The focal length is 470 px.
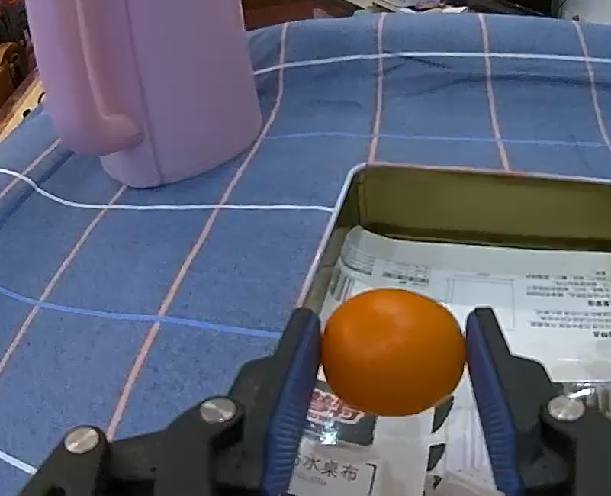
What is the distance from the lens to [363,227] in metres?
0.24

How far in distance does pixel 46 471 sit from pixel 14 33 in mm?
3872

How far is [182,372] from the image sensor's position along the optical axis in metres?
0.19

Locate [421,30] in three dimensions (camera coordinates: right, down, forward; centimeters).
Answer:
(9.4, -18.4, 35.5)

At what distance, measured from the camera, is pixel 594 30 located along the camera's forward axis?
1.051 ft

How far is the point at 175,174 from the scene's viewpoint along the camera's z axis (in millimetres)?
315

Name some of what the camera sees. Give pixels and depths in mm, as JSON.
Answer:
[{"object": "printed paper sheet", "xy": [482, 292], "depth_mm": 207}, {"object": "tin tray", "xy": [497, 193], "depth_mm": 208}, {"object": "lilac kettle", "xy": [139, 25], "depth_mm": 250}]

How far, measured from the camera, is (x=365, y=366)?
4.32 inches

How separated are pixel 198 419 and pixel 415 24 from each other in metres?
0.37

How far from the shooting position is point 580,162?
0.27 m

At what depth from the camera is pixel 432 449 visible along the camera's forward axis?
0.510 feet

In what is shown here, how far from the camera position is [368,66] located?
365 millimetres

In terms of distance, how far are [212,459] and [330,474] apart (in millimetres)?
93

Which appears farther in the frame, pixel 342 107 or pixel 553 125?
pixel 342 107

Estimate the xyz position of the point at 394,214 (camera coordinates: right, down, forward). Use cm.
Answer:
(4.5, -1.7, 23.4)

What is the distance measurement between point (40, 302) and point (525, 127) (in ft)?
1.14

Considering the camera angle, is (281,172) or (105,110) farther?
(281,172)

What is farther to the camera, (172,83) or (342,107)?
(342,107)
